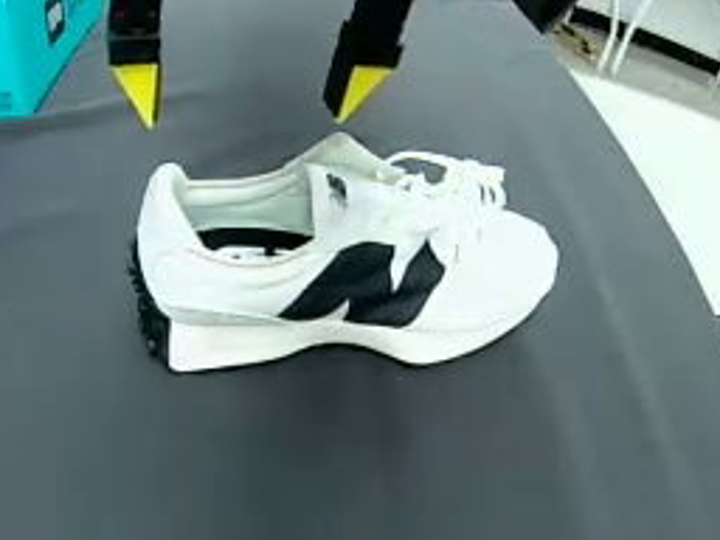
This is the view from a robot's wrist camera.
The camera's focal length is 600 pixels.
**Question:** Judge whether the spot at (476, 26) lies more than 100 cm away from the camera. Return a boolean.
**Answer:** False

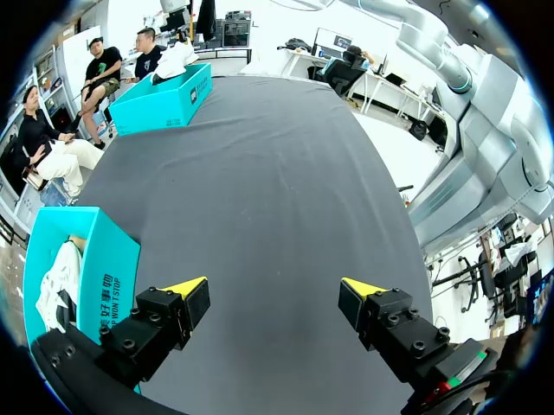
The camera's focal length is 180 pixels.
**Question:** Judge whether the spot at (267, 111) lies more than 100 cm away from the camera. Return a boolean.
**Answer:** False

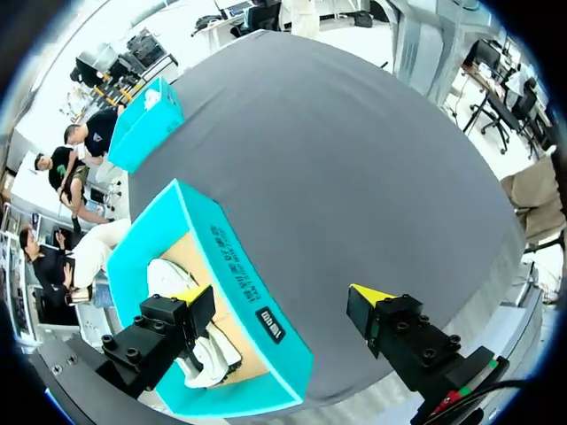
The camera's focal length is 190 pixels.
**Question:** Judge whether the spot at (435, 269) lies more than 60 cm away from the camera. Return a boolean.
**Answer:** False

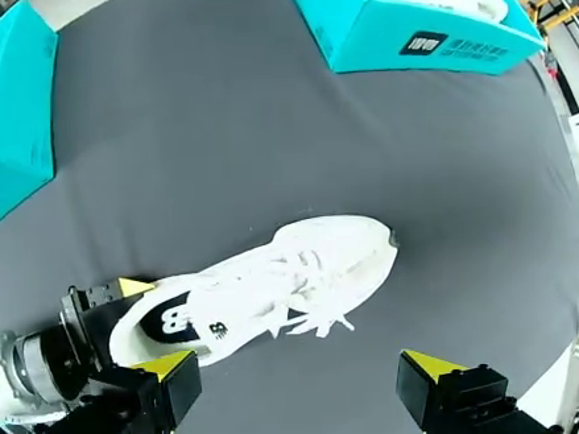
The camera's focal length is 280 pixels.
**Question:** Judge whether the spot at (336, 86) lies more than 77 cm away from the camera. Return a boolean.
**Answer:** False

